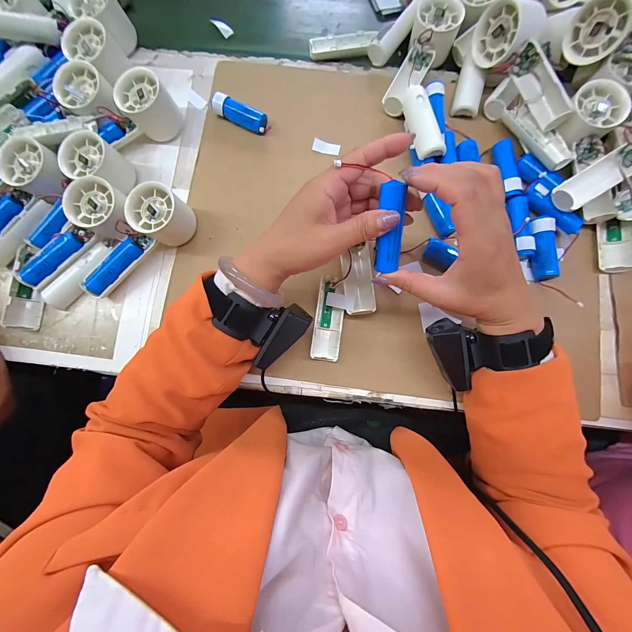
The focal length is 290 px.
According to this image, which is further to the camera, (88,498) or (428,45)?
(428,45)

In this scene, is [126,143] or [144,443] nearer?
[144,443]

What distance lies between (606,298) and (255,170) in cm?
45.1

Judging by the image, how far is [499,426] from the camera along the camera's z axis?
0.26 meters

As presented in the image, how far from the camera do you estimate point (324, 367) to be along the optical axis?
0.34 meters

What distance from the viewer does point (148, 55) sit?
405 millimetres

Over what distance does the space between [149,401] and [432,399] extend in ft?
0.94

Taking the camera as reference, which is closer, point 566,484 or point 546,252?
point 566,484

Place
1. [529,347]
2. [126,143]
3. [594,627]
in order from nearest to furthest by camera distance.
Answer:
[594,627], [529,347], [126,143]

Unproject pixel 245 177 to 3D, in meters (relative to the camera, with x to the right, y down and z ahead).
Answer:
(-0.091, -0.179, 0.373)

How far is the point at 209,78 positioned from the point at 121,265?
288 millimetres

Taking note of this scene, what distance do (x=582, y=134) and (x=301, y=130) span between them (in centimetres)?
32.6

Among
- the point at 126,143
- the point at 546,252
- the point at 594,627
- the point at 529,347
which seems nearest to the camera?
the point at 594,627

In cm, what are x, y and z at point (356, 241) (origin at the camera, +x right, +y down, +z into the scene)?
(3.2, -5.9, 22.8)

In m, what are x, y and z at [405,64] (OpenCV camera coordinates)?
(0.117, -0.331, 0.379)

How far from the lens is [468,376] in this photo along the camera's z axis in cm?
27.9

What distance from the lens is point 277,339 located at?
0.28 metres

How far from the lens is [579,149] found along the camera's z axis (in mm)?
337

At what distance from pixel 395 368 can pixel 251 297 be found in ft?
0.60

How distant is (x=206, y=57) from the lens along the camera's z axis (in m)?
0.40

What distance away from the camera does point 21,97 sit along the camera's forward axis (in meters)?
0.37

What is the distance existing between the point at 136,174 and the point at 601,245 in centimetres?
57.5

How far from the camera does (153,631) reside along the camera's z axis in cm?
12.7
